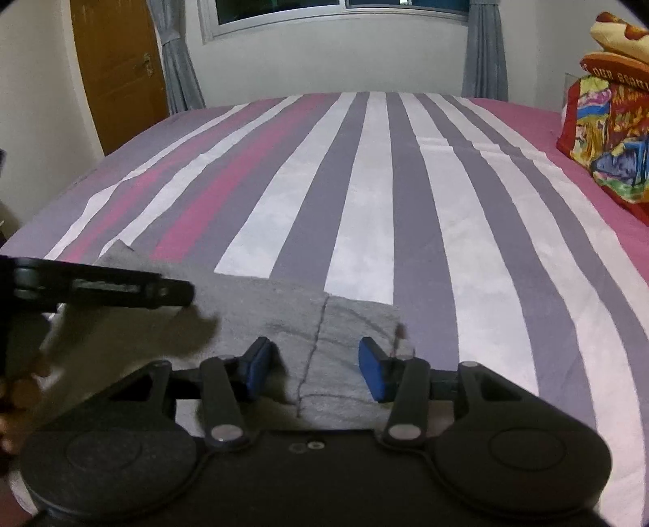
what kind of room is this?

It looks like a bedroom.

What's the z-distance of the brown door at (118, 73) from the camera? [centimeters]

roughly 146.0 cm

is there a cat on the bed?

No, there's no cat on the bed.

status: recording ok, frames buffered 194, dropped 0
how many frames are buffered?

194 frames are buffered.

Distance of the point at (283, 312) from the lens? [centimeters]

roughly 16.5 cm

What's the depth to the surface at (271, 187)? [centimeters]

roughly 37.4 cm

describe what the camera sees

A gripper is at a grey cloth on a bed with a striped sheet, with a second black gripper-like device at the left and a window, curtains and a door behind.

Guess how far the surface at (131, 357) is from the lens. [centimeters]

roughly 15.3 cm

